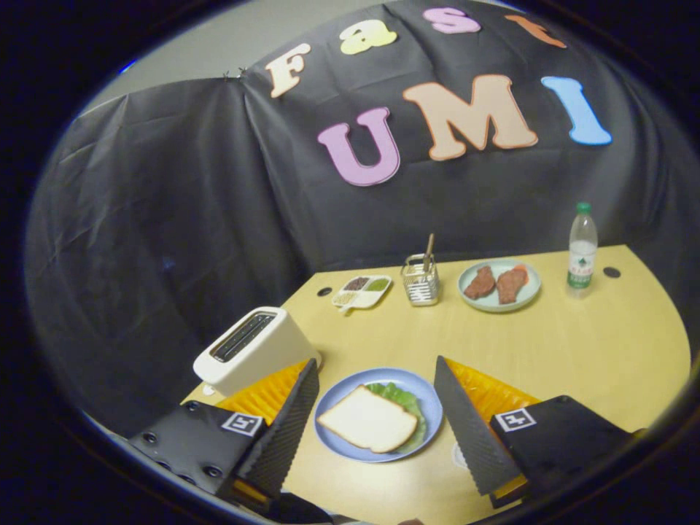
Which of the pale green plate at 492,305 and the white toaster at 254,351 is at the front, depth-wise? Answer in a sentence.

The white toaster is in front.

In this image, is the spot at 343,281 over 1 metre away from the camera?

No.

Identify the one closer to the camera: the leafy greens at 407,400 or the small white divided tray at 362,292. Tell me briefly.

The leafy greens.

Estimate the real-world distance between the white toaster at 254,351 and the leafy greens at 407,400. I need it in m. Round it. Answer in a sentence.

I'd say 0.25 metres.

